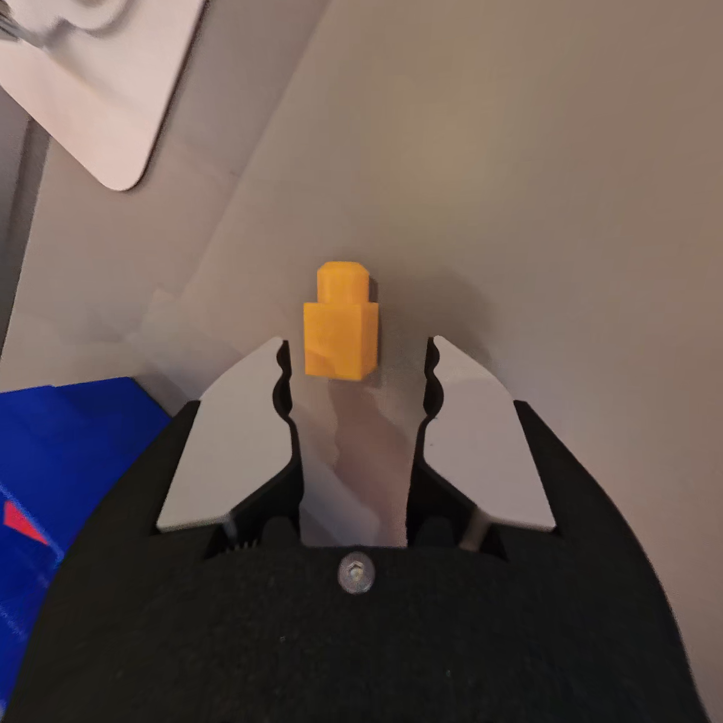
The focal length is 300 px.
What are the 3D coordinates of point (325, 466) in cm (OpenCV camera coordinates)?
(-2.5, 7.3, 21.0)

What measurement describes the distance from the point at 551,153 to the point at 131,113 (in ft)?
0.811

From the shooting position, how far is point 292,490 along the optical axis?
72 mm

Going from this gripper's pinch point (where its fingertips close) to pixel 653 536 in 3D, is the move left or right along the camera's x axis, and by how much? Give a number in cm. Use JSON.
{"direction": "right", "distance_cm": 14.7}

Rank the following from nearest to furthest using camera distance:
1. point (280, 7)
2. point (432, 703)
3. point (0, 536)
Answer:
point (432, 703) → point (280, 7) → point (0, 536)

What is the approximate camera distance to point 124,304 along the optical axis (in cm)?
23.9

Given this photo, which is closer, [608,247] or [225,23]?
[608,247]

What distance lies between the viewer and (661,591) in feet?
0.165

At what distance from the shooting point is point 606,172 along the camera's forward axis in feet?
0.421

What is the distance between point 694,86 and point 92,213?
349 millimetres

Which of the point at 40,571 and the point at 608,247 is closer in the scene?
the point at 608,247

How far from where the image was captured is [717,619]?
0.150 metres

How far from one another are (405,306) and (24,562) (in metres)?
0.398

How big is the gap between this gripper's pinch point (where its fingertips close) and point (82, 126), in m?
0.253

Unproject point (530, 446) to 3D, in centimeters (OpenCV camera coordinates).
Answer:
(4.2, 2.1, 7.6)

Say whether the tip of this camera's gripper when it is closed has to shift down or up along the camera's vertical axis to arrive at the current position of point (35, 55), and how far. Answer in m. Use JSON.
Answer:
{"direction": "up", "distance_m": 0.201}

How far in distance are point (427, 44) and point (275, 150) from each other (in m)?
0.090

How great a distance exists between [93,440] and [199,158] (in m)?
0.189

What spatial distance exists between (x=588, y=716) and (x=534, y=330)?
0.462 feet

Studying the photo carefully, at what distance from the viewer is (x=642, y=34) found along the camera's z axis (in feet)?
0.380

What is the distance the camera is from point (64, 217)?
24.0cm

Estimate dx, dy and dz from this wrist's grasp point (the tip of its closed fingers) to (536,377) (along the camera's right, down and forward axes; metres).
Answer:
(0.090, 0.018, 0.012)

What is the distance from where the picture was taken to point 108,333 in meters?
0.253

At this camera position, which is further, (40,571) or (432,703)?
(40,571)

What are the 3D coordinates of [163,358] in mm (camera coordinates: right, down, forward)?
(-156, -3, 238)

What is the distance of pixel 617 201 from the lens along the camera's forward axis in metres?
0.129

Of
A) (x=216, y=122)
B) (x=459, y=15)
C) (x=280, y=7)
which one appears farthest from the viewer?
(x=216, y=122)
